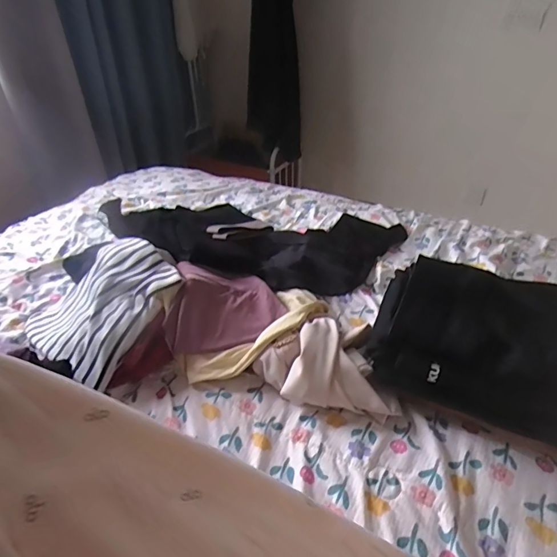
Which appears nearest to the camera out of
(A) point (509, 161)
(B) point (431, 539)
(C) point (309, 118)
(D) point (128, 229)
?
(B) point (431, 539)

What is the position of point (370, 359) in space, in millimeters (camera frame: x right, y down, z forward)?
(148, 131, 695)

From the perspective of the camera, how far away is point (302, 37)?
6.596ft

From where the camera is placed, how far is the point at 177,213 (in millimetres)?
1196

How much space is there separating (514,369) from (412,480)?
20.3cm

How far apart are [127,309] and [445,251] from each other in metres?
0.740

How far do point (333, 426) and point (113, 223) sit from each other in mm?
857

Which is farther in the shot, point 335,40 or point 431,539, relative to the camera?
point 335,40

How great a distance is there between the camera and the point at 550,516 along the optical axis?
22.03 inches

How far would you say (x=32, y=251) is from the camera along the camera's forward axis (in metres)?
1.089

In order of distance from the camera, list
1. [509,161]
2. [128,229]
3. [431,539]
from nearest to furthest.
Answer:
[431,539] < [128,229] < [509,161]

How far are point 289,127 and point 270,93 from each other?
188 mm

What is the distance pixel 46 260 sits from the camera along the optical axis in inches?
42.29

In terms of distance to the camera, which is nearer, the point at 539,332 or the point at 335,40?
the point at 539,332

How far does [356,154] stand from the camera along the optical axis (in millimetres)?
2293

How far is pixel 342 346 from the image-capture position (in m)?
0.703

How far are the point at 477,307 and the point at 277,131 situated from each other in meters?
1.727

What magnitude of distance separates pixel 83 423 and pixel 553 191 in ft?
7.286

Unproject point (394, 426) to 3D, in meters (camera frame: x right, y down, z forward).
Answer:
(0.177, 0.226, 0.658)

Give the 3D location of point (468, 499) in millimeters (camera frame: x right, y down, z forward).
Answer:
(252, 293, 574)

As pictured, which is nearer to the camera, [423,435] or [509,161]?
[423,435]

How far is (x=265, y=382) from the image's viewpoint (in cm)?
73.1

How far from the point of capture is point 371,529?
537 millimetres
